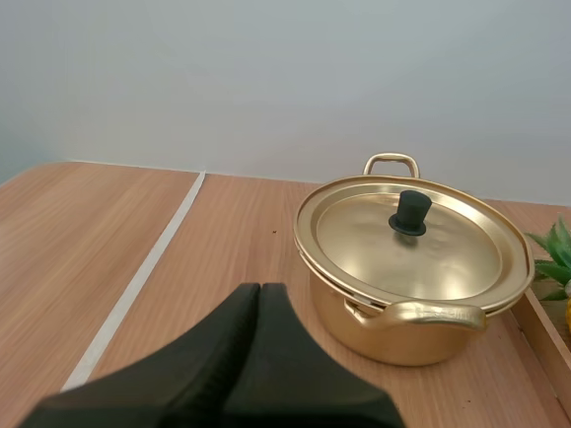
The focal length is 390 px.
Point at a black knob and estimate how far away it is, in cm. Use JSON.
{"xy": [407, 220], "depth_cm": 27.1}
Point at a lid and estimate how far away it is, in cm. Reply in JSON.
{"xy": [431, 245], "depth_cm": 26.7}
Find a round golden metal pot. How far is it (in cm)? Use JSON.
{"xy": [405, 301], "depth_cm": 20.3}
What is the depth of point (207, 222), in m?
0.405
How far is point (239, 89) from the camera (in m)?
0.442
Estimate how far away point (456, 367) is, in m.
0.270
